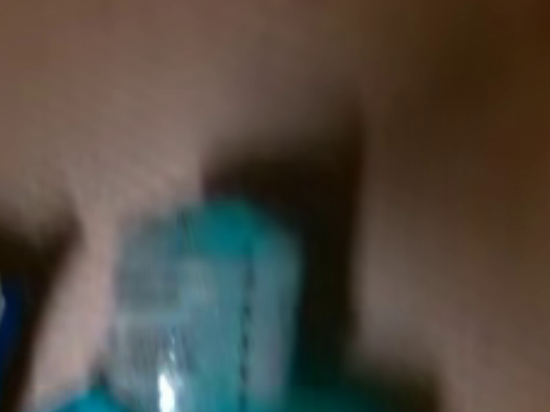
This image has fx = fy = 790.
1. In this picture, how far from the camera is the spot at pixel 454,216? No need to be exact.
About 143 millimetres
2. How far away does the spot at pixel 44,214 sit from the point where this was shot? No need to be exact.
About 161 millimetres
3. In this photo, does the spot at pixel 95,207 lie less than 300 millimetres from the point the shot was taken from? Reply YES or NO.
YES
